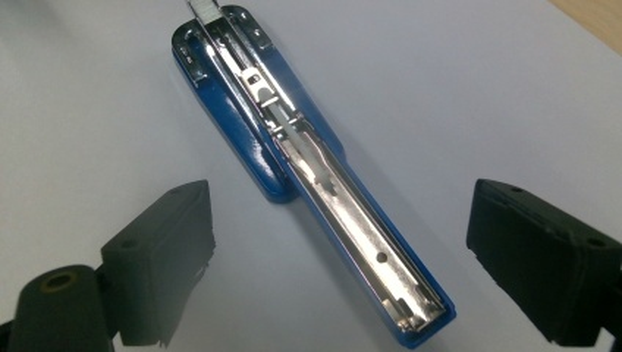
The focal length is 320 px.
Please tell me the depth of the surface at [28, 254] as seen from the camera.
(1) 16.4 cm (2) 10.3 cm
1
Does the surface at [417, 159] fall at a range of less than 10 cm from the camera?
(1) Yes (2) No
2
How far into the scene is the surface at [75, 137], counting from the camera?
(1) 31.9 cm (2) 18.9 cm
2
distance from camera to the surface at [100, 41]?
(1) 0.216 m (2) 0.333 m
1
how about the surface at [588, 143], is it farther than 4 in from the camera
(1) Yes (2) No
1
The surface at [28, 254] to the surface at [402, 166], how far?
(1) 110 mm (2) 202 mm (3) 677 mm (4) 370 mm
2
